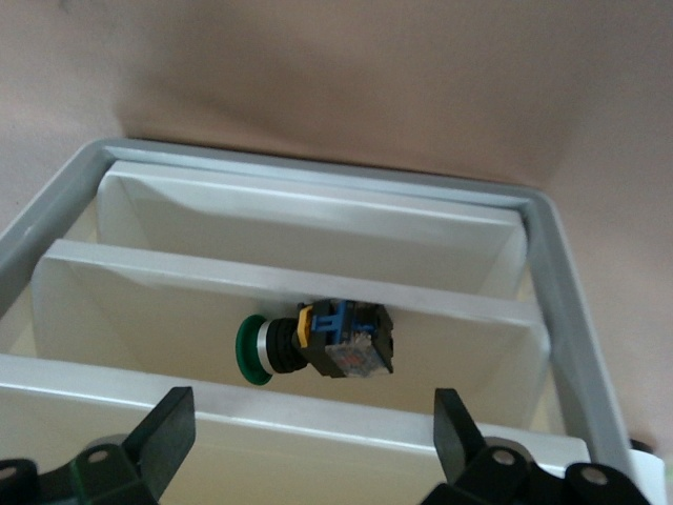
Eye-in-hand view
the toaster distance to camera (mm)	Not visible
the surface at <573, 126> distance from lens (mm)	210
